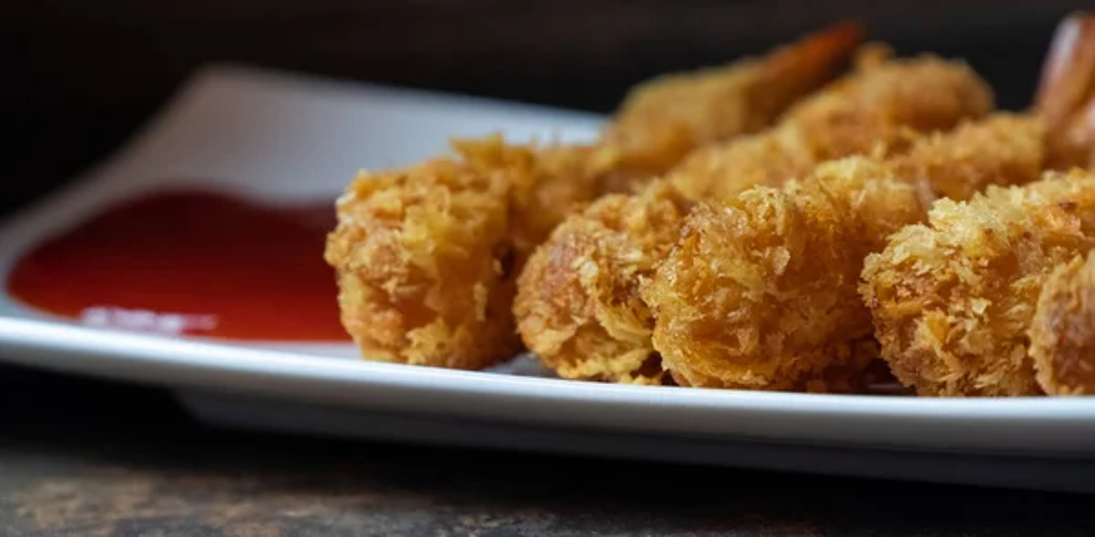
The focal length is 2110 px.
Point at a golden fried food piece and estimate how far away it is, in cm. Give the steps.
Pixel: (809, 258)
Edge pixels: (663, 357), (1035, 119)
Size in the image = √((1035 − 663)² + (357 − 119)²) = 442 px
Actual size ≈ 6.5 cm
Depth = focal length × actual size ÷ size in the image = 2110 × 6.5 ÷ 442 = 31.0 cm
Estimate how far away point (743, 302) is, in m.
0.31
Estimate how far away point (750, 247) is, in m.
0.31
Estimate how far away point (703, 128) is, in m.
0.44
